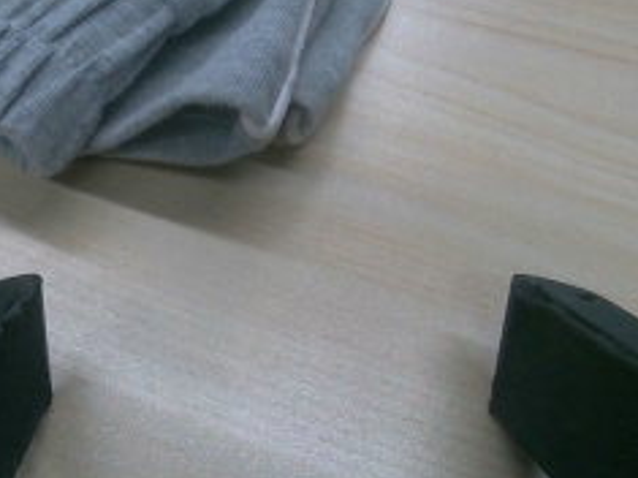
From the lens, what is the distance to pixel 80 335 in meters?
0.109

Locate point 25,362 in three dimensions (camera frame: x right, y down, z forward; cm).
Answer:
(-4.0, 1.7, 7.5)

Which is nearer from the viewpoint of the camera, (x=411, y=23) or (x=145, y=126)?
(x=145, y=126)

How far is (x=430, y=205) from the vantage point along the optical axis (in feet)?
0.441

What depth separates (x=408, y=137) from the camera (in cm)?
14.3

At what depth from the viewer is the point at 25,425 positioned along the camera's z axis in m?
0.075

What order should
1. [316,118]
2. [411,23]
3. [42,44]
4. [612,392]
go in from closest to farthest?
[612,392]
[42,44]
[316,118]
[411,23]

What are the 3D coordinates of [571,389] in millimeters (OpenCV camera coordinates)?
(31, 19, 79)

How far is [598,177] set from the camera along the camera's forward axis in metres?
0.144

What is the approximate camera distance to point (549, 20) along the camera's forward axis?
167 millimetres

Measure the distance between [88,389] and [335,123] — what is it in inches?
3.20

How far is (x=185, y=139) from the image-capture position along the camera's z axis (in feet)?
0.391

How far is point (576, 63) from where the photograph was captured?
6.32 inches

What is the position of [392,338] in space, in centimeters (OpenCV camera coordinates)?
(1.4, 1.9, 11.8)

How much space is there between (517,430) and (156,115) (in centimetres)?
8.0

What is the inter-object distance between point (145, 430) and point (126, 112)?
0.061 m

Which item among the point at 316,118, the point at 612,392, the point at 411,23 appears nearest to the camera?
the point at 612,392

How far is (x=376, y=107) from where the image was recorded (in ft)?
0.479

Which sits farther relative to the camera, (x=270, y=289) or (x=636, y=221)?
(x=636, y=221)

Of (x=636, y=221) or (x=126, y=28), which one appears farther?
(x=636, y=221)

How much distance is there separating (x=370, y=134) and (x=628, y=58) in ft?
0.233

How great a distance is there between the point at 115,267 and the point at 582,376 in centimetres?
8.4

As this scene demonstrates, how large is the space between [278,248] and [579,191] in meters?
0.068
